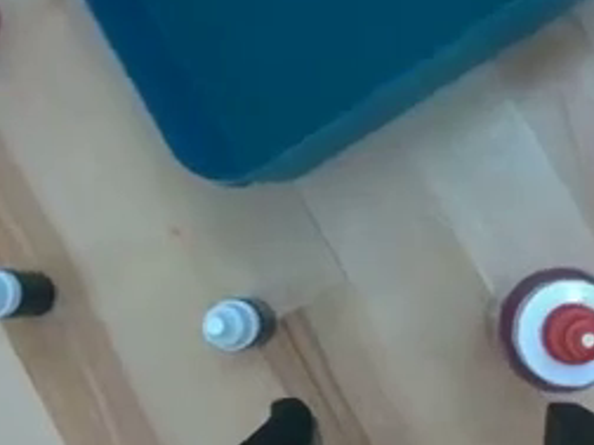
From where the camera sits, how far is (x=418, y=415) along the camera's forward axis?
287mm

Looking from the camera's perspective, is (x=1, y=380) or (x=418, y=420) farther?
(x=1, y=380)

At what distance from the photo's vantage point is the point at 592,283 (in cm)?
19.1

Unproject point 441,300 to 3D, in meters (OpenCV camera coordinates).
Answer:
(0.056, 0.030, 0.290)

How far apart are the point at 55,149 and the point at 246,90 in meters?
0.083

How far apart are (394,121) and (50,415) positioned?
18.3 cm

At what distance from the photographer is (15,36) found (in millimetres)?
336

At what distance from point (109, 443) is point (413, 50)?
0.649ft

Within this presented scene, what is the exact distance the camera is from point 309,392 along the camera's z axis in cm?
29.6

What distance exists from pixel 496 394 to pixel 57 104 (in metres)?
0.212

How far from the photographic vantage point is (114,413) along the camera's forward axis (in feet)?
1.022

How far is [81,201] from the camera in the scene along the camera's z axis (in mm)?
323

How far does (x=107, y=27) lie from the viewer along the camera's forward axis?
0.250 metres

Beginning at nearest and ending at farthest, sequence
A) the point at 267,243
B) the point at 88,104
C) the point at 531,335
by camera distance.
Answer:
the point at 531,335, the point at 267,243, the point at 88,104

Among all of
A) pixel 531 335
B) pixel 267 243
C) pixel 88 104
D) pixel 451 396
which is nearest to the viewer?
pixel 531 335

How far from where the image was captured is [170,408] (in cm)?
30.7

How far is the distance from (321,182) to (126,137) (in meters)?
0.083

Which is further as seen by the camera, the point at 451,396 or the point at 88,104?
the point at 88,104

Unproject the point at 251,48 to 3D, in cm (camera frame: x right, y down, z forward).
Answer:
(-1.7, -6.8, 31.5)

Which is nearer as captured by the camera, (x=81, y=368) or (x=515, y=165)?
(x=515, y=165)

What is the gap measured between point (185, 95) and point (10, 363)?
133 mm

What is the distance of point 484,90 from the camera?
295 millimetres

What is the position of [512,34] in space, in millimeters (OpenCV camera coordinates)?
(75, -65, 267)
